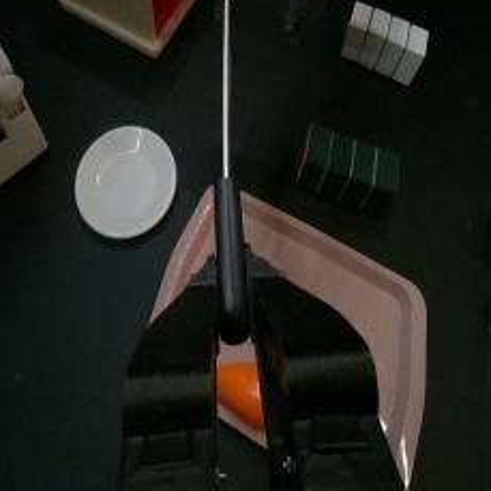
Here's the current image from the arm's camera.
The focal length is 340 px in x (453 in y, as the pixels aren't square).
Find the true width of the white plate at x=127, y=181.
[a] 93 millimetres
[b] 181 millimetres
a
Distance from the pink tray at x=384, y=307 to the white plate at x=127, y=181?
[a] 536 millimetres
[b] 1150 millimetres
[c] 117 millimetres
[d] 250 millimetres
d
